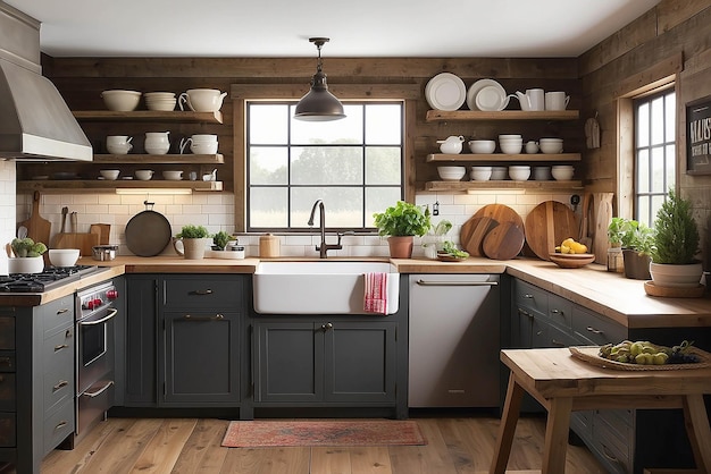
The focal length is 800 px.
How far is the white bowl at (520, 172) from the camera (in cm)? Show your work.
Edge pixels: (508, 173), (531, 173)
Physical size ≈ 16.2 cm
Apparent size = 531 - 508 = 23 px
Depth = focal length * physical size / apparent size = 800 * 16.2 / 23 = 563.5 cm
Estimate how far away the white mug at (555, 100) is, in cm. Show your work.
Edge pixels: (544, 100), (569, 100)
Physical size ≈ 17.9 cm
Apparent size = 569 - 544 = 25 px
Depth = focal length * physical size / apparent size = 800 * 17.9 / 25 = 572.8 cm
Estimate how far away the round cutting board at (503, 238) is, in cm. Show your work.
Edge pixels: (482, 240), (524, 240)
Physical size ≈ 29.9 cm
Apparent size = 524 - 482 = 42 px
Depth = focal length * physical size / apparent size = 800 * 29.9 / 42 = 569.5 cm
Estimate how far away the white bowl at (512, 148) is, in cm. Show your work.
Edge pixels: (500, 148), (522, 148)
Physical size ≈ 16.0 cm
Apparent size = 522 - 500 = 22 px
Depth = focal length * physical size / apparent size = 800 * 16.0 / 22 = 581.8 cm
